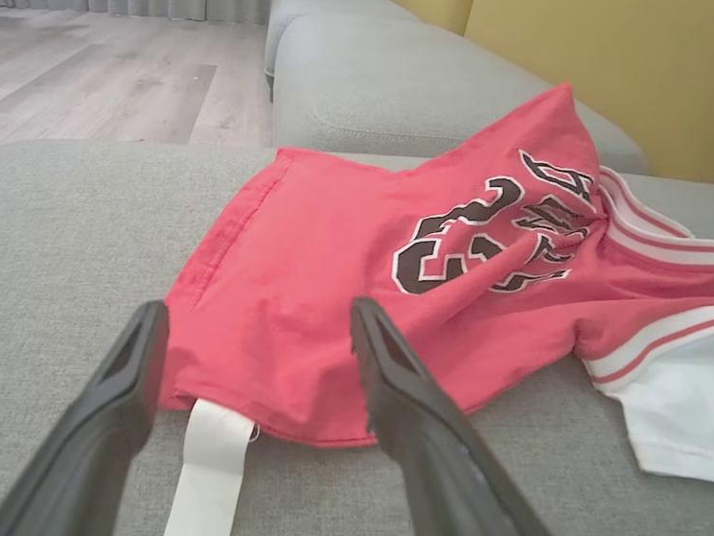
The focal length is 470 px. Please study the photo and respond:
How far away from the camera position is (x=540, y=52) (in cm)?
121.0

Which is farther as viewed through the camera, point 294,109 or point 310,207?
point 294,109

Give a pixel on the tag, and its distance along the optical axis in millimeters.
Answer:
[209, 483], 183 millimeters

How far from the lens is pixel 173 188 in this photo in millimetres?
364

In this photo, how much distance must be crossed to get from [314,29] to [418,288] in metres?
1.20

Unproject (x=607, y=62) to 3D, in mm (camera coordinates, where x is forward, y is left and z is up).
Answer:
(989, -468, 391)

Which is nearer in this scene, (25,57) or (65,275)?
(65,275)

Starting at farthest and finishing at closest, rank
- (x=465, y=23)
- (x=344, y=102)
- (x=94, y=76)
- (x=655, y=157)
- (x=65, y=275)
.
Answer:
(x=94, y=76) > (x=465, y=23) > (x=655, y=157) > (x=344, y=102) > (x=65, y=275)

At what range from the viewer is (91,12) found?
3194mm

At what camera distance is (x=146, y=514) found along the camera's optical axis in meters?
0.17

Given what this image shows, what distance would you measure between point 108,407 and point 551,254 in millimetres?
296

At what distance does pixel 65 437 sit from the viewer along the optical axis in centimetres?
6.2

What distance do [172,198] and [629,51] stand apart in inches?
36.23

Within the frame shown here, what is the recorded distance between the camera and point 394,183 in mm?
407

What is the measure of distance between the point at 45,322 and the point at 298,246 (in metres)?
0.16

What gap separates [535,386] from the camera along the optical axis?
0.26 meters

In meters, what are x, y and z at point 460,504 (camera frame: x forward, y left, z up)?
(0.067, -0.014, -0.032)

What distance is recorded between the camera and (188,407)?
0.19 m
